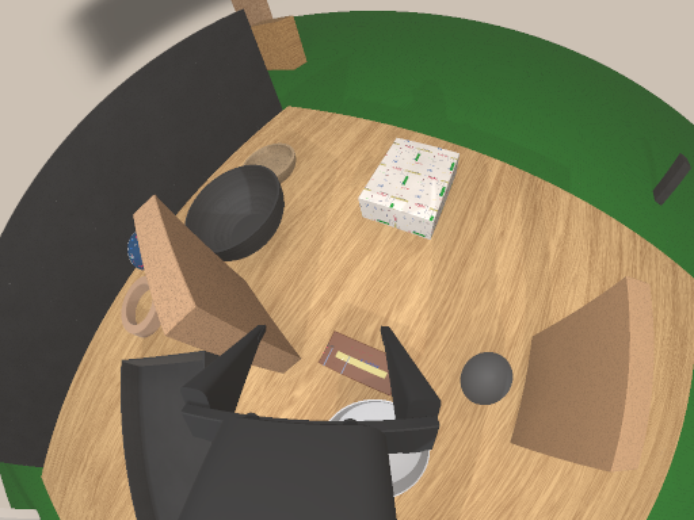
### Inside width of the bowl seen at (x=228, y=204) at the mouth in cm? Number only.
15

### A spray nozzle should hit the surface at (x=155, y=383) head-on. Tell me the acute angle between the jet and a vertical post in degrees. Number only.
0

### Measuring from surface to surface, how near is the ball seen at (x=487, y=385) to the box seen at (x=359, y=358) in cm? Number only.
6

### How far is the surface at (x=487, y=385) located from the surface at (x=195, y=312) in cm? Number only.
25

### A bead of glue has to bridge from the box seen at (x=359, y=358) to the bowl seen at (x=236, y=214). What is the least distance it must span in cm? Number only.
15

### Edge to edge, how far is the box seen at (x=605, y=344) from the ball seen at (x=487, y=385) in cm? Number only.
3

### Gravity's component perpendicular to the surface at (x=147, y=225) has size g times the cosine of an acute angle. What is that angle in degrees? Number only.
0

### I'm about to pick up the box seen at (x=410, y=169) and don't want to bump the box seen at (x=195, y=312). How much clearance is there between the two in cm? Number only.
19

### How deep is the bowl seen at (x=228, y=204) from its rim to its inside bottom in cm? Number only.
7

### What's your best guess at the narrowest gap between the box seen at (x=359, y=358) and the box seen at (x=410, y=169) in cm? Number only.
16

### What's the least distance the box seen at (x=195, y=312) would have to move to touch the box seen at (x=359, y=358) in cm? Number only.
3

